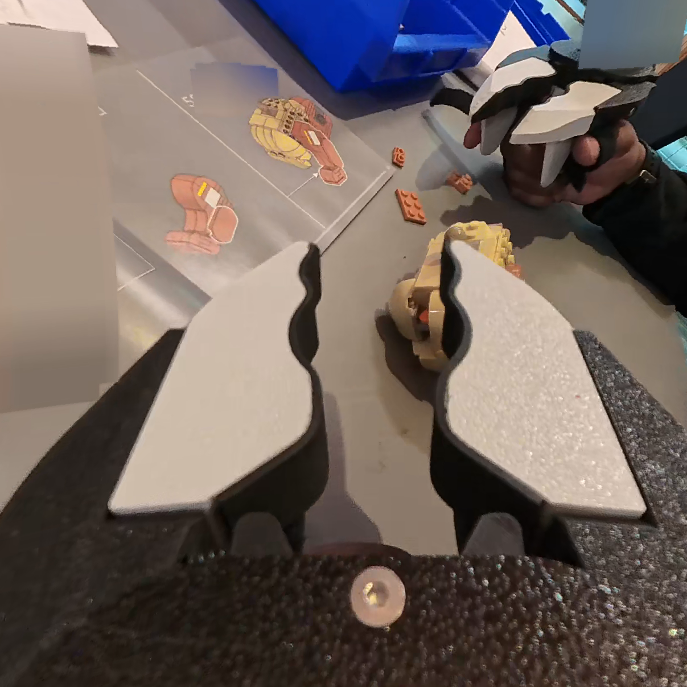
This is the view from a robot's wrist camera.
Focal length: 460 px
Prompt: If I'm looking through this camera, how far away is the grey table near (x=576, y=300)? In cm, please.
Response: approx. 33.4 cm

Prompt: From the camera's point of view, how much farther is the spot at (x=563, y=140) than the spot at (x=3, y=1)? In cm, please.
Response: approx. 8.3 cm

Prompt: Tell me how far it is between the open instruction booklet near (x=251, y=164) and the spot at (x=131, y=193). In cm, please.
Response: approx. 6.4 cm

